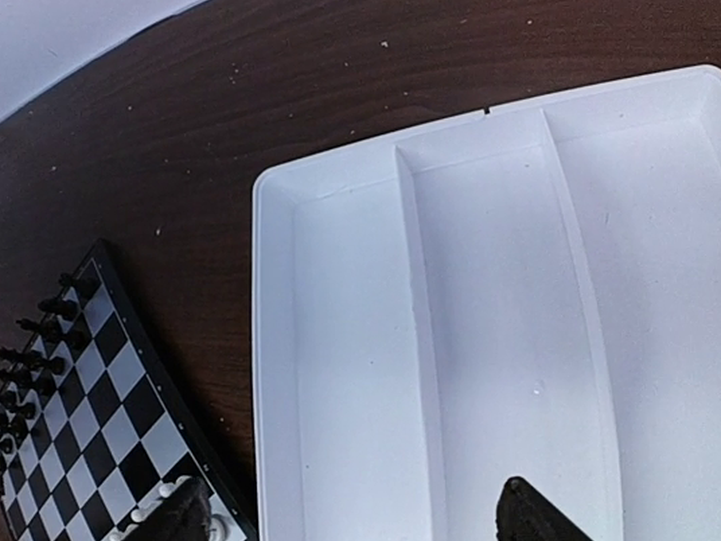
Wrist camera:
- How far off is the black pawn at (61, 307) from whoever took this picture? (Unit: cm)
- 32.5 cm
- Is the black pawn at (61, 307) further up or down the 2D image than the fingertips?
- Up
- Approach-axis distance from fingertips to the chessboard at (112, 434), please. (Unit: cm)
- 14.3 cm
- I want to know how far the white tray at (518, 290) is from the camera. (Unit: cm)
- 21.7 cm
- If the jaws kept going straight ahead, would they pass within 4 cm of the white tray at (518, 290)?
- Nope
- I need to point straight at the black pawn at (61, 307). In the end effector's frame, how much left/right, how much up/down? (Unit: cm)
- 23.7 cm to the left; 7.7 cm down
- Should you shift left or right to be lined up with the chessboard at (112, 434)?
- Left
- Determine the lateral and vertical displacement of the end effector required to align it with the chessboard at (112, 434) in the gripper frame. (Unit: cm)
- 16.7 cm to the left; 13.5 cm down
